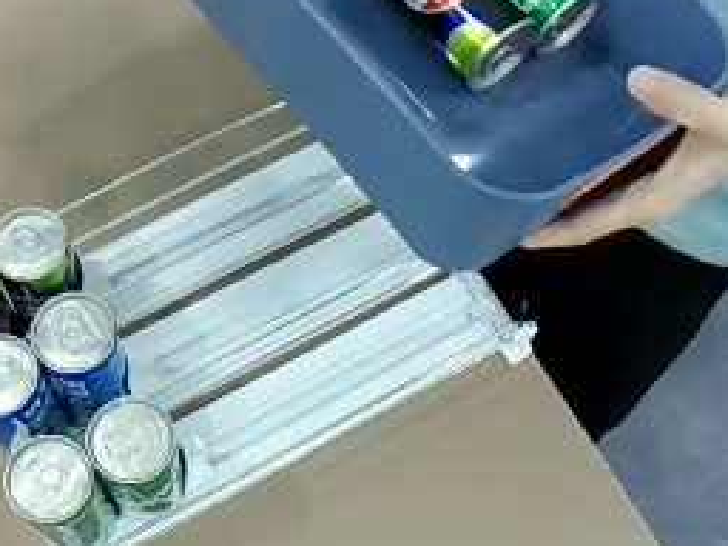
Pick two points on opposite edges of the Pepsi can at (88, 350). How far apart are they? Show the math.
True size ≈ 4.6 cm
Endpoints: (48, 372), (116, 336)
Size in pixels = √((116 − 48)² + (372 − 336)²) = 77 px
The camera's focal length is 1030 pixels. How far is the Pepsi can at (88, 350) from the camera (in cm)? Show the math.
Depth = focal length × true size / size in pixels = 1030 × 4.6 / 77 = 61.5 cm
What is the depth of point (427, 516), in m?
0.716
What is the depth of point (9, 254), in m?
0.640
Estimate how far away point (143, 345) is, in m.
0.749
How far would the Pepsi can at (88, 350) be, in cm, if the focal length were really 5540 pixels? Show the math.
Depth = focal length × true size / size in pixels = 5540 × 4.6 / 77 = 331.0 cm
